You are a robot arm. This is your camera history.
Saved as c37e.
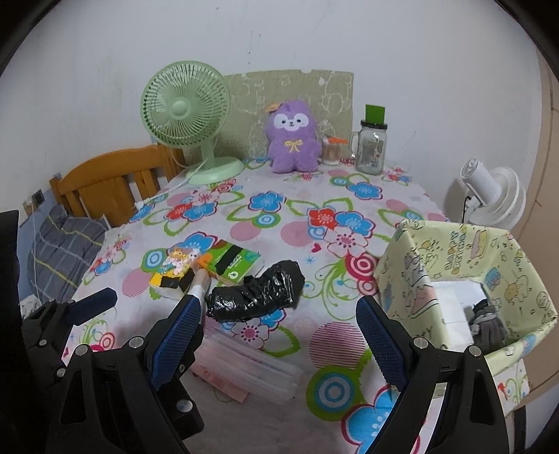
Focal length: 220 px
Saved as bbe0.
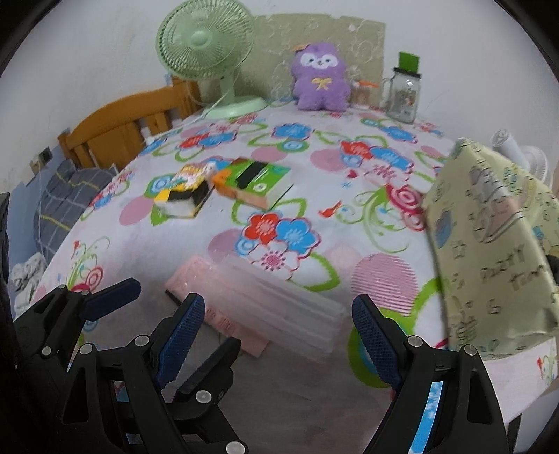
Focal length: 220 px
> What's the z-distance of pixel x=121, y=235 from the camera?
210 millimeters
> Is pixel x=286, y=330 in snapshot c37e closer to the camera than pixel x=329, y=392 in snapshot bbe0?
No
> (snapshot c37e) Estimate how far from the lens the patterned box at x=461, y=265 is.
200 millimeters
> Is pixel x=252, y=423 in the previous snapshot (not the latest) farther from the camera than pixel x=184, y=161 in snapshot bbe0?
No
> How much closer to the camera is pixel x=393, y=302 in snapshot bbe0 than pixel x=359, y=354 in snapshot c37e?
44 millimeters
